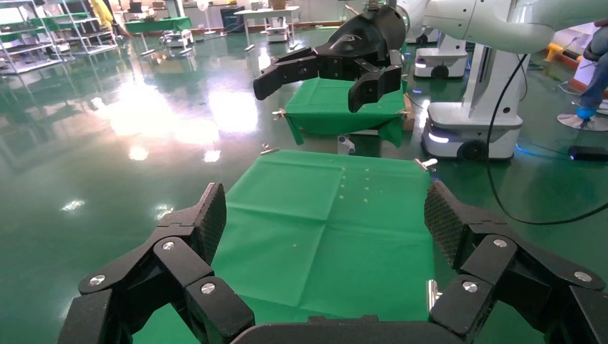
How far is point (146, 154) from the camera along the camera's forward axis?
8.222 ft

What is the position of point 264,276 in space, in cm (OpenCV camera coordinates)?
(-8.8, 22.2, 68.7)

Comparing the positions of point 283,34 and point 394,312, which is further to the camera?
point 283,34

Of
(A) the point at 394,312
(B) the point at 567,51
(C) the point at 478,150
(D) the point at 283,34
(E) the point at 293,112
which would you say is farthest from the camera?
(D) the point at 283,34

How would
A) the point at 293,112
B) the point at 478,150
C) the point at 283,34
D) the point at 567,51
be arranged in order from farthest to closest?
1. the point at 283,34
2. the point at 567,51
3. the point at 478,150
4. the point at 293,112

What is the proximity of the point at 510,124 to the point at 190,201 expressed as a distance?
2.101 meters

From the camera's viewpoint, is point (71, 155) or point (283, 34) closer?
point (71, 155)

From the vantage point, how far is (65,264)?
157.4 cm

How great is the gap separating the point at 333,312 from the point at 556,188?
192.9cm

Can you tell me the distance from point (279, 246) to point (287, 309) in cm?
17.2

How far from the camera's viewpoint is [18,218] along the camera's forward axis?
1.865 metres

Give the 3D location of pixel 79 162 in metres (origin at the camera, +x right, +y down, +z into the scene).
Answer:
(-1.755, -0.106, 2.413)

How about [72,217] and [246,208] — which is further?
[72,217]

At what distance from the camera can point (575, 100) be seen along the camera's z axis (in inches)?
121.52

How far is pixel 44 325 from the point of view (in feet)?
4.273

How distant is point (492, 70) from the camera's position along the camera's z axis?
1889 mm

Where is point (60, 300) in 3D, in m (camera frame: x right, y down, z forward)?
(-1.105, 0.566, 1.398)

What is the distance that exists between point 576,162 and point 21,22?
25.390 ft

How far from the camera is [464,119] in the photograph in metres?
2.152

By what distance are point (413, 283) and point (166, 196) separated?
1790 mm

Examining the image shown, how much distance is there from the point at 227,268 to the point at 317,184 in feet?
1.289

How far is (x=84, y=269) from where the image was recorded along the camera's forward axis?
1.553 m

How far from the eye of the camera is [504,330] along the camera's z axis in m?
1.074
